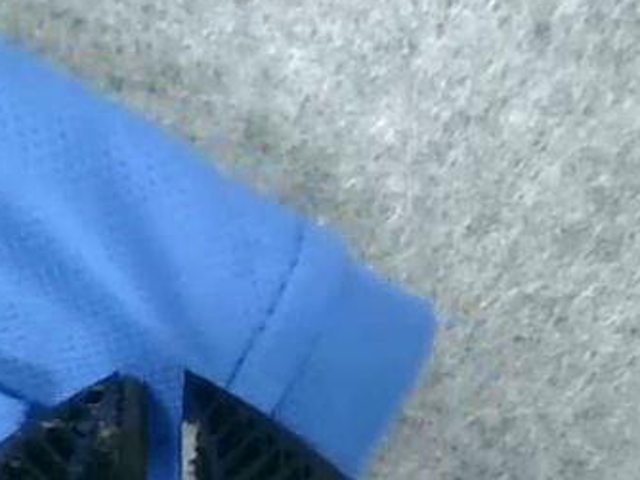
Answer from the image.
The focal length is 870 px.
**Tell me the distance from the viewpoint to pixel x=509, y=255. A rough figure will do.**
~13 cm.

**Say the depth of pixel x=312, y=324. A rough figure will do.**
~12 cm.

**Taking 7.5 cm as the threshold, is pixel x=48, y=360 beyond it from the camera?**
Yes.

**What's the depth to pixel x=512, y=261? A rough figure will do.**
~13 cm.

